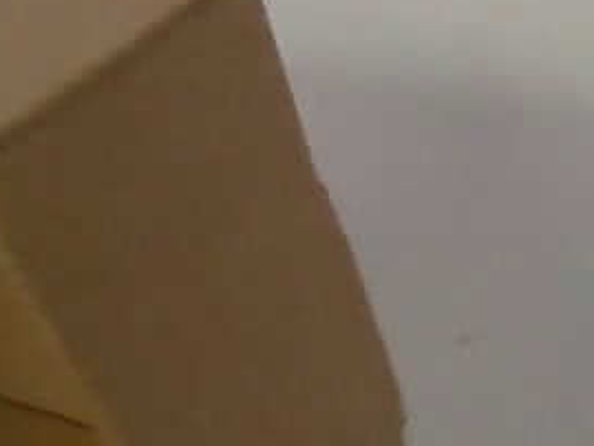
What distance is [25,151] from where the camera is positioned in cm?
7.5

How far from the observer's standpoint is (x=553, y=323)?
0.298 m

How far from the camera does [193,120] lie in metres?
0.090

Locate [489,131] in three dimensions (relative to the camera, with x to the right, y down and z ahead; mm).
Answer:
(81, -39, 355)

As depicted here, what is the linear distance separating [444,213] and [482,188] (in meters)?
0.019

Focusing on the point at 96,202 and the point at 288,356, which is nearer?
the point at 96,202

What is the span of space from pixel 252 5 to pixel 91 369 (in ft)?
0.136

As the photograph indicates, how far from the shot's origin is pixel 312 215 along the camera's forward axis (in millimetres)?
109

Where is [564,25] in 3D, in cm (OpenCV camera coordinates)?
(12.3, -9.1, 38.3)

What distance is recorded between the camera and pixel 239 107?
3.75 inches

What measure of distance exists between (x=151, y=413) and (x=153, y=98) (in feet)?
0.105

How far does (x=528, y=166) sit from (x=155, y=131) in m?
0.276

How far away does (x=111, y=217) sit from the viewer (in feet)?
0.273

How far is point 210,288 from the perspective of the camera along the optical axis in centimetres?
9.6

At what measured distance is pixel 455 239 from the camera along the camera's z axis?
12.88 inches

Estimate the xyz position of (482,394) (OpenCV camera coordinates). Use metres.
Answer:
(0.062, 0.057, 0.289)

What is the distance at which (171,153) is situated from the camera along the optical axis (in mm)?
88

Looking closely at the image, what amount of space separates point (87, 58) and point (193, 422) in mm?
40

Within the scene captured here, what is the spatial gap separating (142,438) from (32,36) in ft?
0.141
